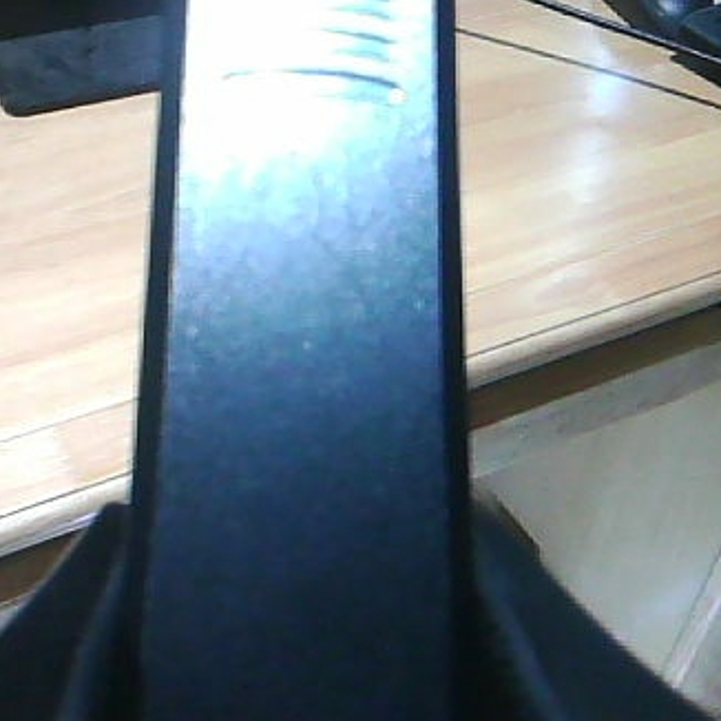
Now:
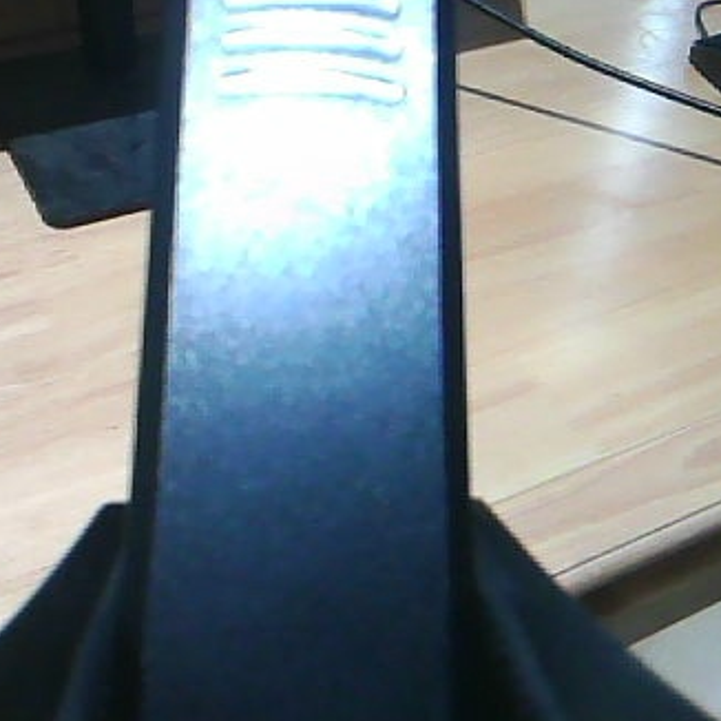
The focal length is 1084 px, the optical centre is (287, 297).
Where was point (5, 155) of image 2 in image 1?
out of view
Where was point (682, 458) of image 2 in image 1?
[534, 293]
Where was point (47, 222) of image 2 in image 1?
[7, 111]
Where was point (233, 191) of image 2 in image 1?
moved
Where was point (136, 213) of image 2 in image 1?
[85, 106]
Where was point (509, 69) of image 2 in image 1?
out of view
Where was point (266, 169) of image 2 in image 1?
moved
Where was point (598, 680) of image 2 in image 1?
on the gripper
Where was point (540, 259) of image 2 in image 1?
hidden
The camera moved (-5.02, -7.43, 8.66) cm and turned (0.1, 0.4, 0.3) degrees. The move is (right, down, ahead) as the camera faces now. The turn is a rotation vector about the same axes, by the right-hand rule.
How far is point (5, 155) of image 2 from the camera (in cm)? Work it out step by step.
Same point in image 1: out of view, so can't triangulate
Estimated depth ≈ 65.2 cm
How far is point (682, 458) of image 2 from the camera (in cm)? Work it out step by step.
Same point in image 1: (534, 293)
Lens distortion: small
Without the rotation = (534, 293) rotated by (-0.1, -0.4, -0.3) degrees = (526, 294)
Disparity in y = 294 - 458 = -164 px
Pixels from centre = 294 - 297 = -3 px
Depth = (focal length × move down - pixels from centre × move ahead) / disparity = (1084 × (-7.43) - (-3) × 8.66) / (-164) = (-8054.12 - (-25.98)) / (-164) = -8028.14 / (-164) = 49.0 cm
